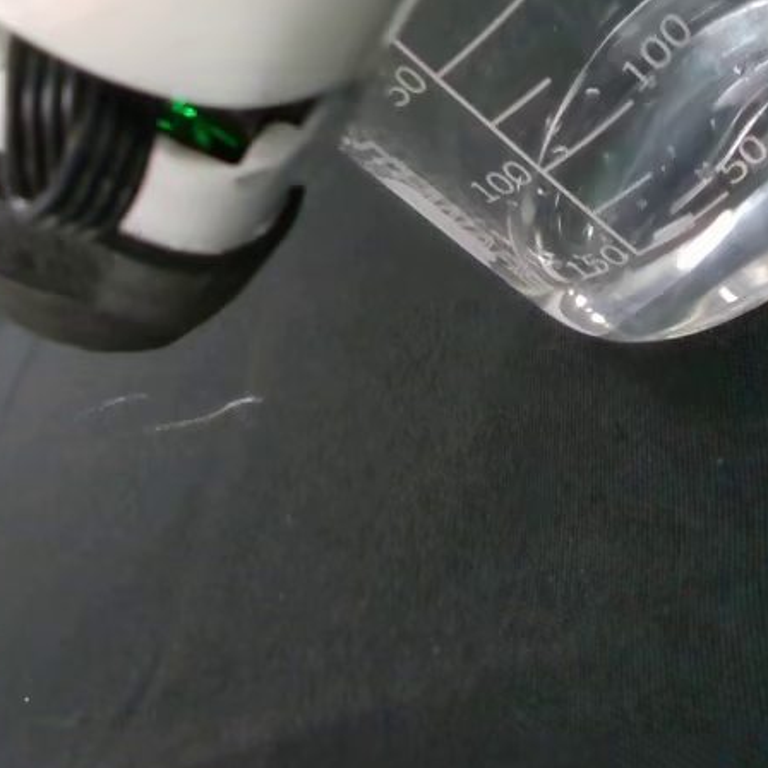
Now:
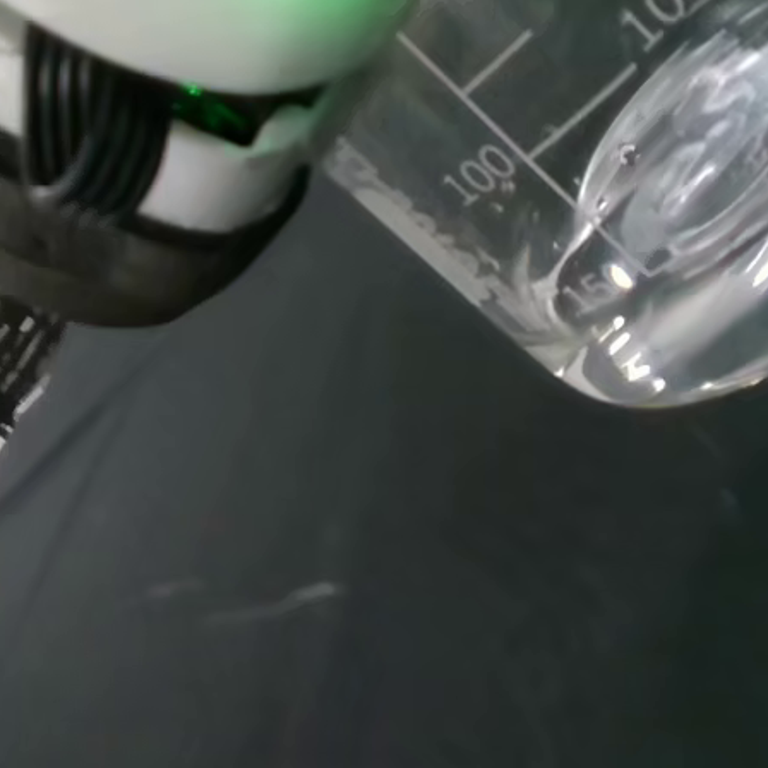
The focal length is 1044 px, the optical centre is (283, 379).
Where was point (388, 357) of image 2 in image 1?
[325, 176]
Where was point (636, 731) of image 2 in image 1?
[478, 517]
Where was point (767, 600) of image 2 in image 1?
[597, 402]
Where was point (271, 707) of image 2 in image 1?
[196, 504]
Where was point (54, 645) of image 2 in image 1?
[23, 453]
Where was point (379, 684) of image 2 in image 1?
[284, 483]
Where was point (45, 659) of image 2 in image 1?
[15, 465]
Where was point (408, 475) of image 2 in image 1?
[329, 292]
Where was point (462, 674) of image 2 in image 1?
[350, 472]
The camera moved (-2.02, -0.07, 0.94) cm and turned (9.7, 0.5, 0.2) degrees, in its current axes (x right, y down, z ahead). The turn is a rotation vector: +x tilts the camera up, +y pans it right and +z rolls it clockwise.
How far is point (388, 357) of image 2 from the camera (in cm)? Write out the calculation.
Same point in image 1: (325, 176)
Lens distortion: small
Without the rotation = (325, 176) rotated by (-9.7, -0.5, -0.2) degrees = (315, 355)
Shift in x = 315 - 388 = -73 px
Pixels from centre = 315 - 283 = 32 px
Depth = (focal length * move right - pixels from centre * move ahead) / shift = (1044 * (-2.02) - 32 * 0.94) / (-73) = (-2108.88 - 30.08) / (-73) = -2138.96 / (-73) = 29.3 cm
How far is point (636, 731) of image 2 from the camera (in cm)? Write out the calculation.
Same point in image 1: (478, 517)
Lens distortion: small
Without the rotation = (478, 517) rotated by (-9.7, -0.5, -0.2) degrees = (477, 702)
Shift in x = 477 - 636 = -159 px
Pixels from centre = 477 - 283 = 194 px
Depth = (focal length * move right - pixels from centre * move ahead) / shift = (1044 * (-2.02) - 194 * 0.94) / (-159) = (-2108.88 - 182.36) / (-159) = -2291.24 / (-159) = 14.4 cm
